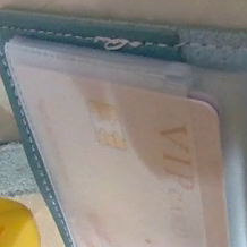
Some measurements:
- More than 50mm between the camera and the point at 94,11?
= yes
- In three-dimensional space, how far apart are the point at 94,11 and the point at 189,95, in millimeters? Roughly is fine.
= 29
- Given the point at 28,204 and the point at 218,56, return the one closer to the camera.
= point at 218,56
